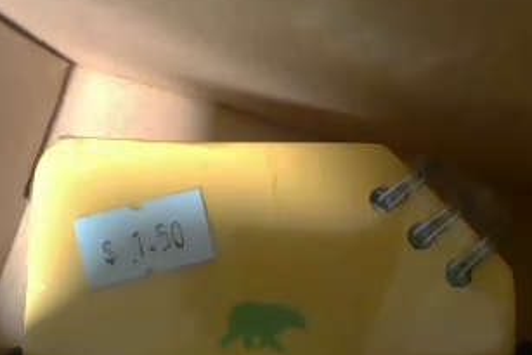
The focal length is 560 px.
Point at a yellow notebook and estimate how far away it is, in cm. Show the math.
Pixel: (264, 276)
Opposite edges: (25, 319), (513, 319)
Size in pixels = 513 - 25 = 488 px
Real size ≈ 7.4 cm
Depth = focal length × real size / size in pixels = 560 × 7.4 / 488 = 8.5 cm
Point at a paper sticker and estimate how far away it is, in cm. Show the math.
Pixel: (144, 239)
Opposite edges: (81, 255), (208, 223)
Size in pixels = √((208 - 81)² + (255 - 223)²) = 131 px
Real size ≈ 2.0 cm
Depth = focal length × real size / size in pixels = 560 × 2.0 / 131 = 8.5 cm
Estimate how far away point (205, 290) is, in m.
0.086
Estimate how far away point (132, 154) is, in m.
0.091
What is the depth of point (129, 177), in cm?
9.0
